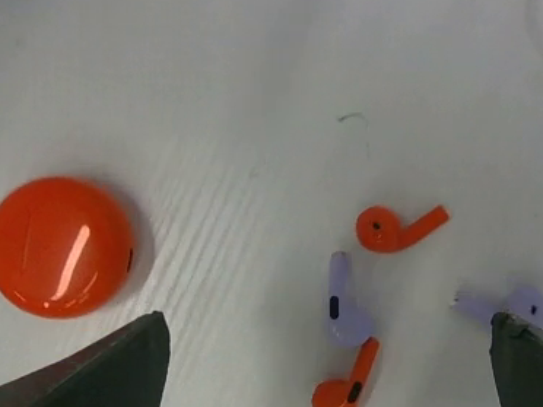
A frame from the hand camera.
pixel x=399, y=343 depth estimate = 19.4 cm.
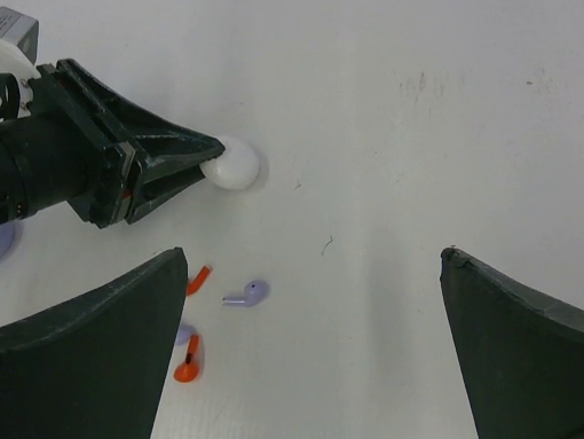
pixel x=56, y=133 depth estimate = 27.0 cm.
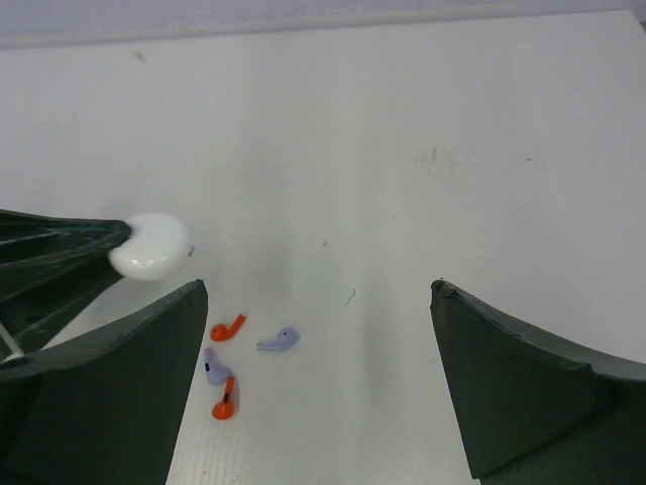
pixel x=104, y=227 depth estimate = 22.4 cm.
